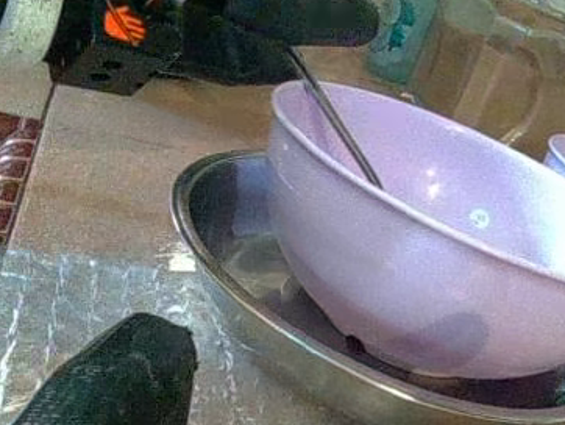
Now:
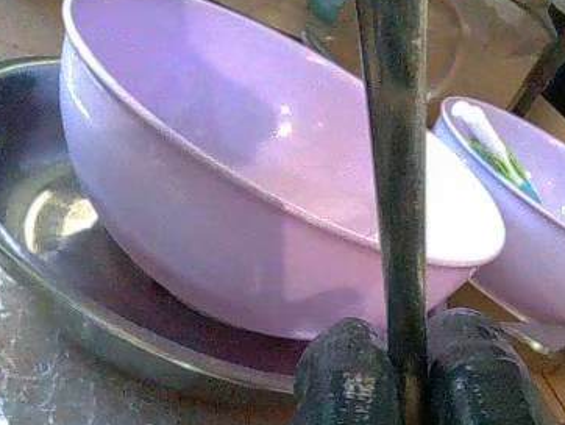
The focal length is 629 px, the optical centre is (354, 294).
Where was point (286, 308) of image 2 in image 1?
[500, 349]
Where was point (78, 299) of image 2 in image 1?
[340, 361]
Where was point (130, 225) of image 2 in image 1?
[358, 292]
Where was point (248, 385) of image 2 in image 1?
[490, 421]
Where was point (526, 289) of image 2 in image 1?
out of view
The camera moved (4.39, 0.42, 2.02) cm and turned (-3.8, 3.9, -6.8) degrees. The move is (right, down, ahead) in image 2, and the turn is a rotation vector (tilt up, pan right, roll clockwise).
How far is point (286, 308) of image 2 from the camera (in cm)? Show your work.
Same point in image 1: (500, 349)
Lens distortion: small
Corrected for the turn = (500, 349) rotated by (3.8, -3.9, 6.8) degrees = (450, 321)
Parallax in x = 450 - 286 = 164 px
Pixels from centre = 450 - 354 = 96 px
Depth = (focal length * move right - pixels from centre * move ahead) / parallax = (629 * 4.39 - 96 * 2.02) / 164 = (2761.31 - 193.92) / 164 = 2567.39 / 164 = 15.7 cm
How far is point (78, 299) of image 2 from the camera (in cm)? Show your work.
Same point in image 1: (340, 361)
Lens distortion: small
Corrected for the turn = (340, 361) rotated by (3.8, -3.9, 6.8) degrees = (292, 315)
Parallax in x = 292 - 78 = 214 px
Pixels from centre = 292 - 354 = -62 px
Depth = (focal length * move right - pixels from centre * move ahead) / parallax = (629 * 4.39 - (-62) * 2.02) / 214 = (2761.31 - (-125.24)) / 214 = 2886.55 / 214 = 13.5 cm
